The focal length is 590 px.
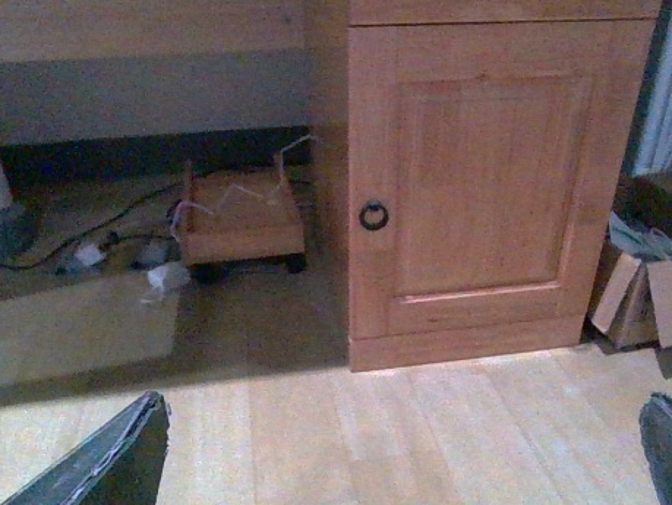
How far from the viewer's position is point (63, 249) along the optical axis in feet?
4.676

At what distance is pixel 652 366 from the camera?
93.1 centimetres

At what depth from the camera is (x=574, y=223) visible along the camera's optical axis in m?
0.875

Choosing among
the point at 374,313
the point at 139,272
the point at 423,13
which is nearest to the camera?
the point at 423,13

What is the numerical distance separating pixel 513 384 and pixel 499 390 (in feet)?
0.092

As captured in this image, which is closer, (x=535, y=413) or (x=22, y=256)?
(x=535, y=413)

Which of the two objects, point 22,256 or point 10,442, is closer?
point 10,442

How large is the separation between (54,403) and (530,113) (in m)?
0.842

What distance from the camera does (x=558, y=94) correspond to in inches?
30.86

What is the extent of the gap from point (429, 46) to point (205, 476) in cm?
63.1

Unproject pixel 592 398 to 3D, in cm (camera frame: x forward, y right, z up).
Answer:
(87.4, 39.5, -22.6)

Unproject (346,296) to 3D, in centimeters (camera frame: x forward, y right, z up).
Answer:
(90.3, 1.6, -6.9)

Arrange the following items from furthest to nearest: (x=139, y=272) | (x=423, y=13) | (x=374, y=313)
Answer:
(x=139, y=272), (x=374, y=313), (x=423, y=13)

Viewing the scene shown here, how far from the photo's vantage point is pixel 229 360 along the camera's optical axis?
101.3 cm

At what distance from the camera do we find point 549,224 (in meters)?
0.871

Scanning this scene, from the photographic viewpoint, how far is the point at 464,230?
2.792 feet

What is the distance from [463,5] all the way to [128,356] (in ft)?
2.569

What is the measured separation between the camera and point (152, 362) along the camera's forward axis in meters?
1.020

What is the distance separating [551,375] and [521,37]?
51.8cm

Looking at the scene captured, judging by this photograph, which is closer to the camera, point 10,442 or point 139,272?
point 10,442

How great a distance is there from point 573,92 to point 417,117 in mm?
217

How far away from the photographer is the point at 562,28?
29.30 inches

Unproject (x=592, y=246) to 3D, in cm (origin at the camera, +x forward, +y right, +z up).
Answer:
(89.9, 40.0, 0.9)
